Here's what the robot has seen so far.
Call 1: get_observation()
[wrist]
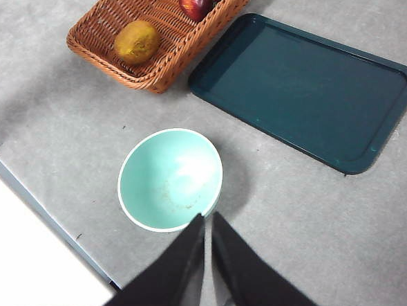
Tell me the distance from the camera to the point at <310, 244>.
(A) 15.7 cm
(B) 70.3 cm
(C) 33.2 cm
(C)
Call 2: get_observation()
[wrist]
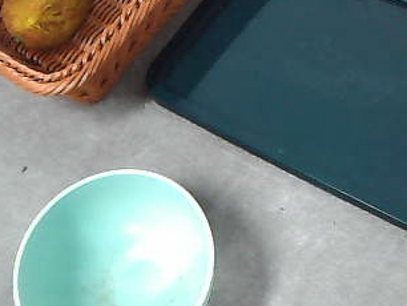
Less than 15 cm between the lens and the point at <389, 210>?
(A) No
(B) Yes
(A)
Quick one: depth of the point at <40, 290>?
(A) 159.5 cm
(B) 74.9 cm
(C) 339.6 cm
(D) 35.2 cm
(D)
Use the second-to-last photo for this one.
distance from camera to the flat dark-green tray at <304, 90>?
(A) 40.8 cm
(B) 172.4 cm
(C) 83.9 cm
(A)
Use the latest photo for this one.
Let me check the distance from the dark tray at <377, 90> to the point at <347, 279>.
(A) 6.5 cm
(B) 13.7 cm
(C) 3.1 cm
(B)
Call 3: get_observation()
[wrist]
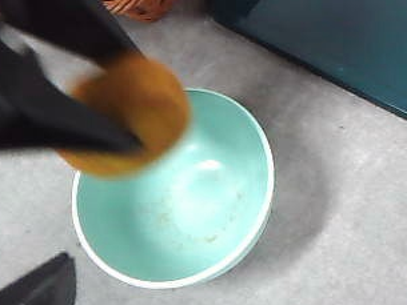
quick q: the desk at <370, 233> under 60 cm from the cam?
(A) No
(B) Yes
(B)
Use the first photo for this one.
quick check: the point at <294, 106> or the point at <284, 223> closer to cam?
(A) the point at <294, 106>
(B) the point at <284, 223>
(B)
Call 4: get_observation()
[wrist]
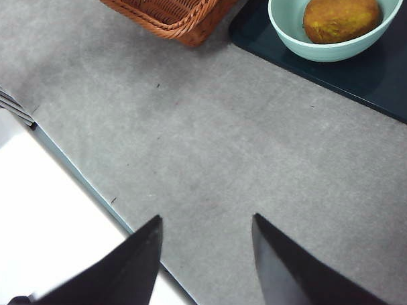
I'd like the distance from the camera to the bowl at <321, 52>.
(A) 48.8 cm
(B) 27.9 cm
(B)
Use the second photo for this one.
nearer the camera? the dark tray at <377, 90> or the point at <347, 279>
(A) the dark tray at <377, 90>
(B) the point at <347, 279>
(B)
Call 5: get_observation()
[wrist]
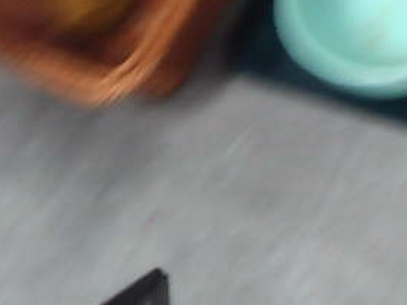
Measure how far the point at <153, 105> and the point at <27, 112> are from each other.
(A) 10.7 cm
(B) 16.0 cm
(A)
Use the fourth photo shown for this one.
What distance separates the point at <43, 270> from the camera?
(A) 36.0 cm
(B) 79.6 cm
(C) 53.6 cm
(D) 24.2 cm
(A)
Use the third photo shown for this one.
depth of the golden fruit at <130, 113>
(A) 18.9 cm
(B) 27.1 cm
(B)
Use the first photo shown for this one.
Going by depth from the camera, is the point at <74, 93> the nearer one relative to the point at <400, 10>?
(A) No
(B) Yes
(A)
